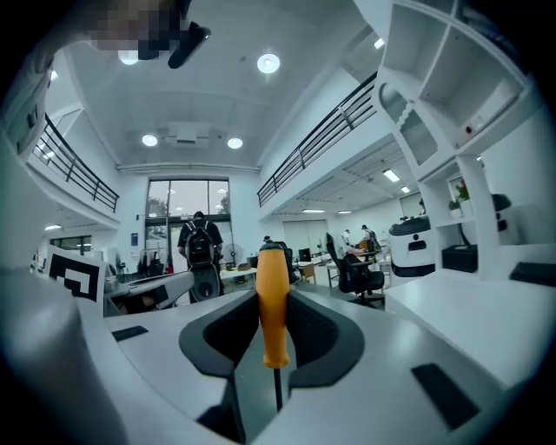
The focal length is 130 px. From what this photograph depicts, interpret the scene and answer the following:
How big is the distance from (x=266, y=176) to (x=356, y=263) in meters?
4.791

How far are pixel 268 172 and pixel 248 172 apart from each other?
1285 mm

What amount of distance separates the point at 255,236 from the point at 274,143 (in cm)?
379.5

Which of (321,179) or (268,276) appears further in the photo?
(321,179)

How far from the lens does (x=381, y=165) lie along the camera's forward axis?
269.3 centimetres

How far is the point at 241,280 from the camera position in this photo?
4004mm

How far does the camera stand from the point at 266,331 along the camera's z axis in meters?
0.090

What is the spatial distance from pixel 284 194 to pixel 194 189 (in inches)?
143.58

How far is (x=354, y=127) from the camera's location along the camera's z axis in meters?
2.000

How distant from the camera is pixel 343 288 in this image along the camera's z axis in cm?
150.7

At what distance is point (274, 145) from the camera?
4.583m

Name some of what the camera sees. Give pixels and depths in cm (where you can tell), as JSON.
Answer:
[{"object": "thin shaft", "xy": [277, 387]}, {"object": "screwdriver", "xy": [274, 303], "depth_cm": 9.2}]

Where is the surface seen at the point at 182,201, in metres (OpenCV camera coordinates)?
(-3.583, -0.886, 4.374)

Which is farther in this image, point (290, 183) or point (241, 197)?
point (241, 197)

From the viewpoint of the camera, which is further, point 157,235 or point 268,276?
point 157,235

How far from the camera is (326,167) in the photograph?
255.2cm

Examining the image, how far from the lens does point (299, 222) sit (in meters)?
6.495

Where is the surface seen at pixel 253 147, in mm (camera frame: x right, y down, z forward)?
(-950, -3354, 5171)
